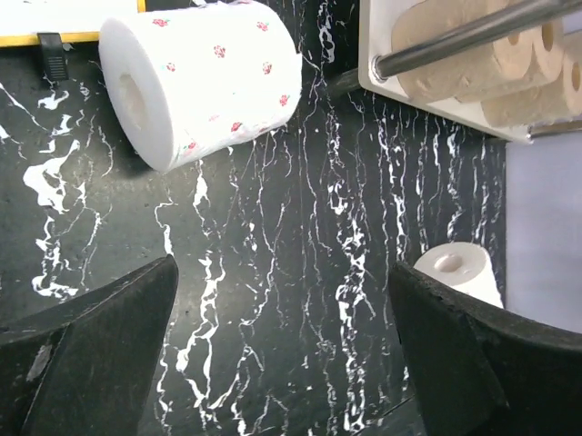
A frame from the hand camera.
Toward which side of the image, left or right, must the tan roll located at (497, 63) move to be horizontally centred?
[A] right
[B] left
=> [B]
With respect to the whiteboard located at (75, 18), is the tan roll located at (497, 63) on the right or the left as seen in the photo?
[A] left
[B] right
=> [B]
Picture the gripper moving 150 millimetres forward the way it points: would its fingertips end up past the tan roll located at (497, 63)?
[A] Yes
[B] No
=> [B]
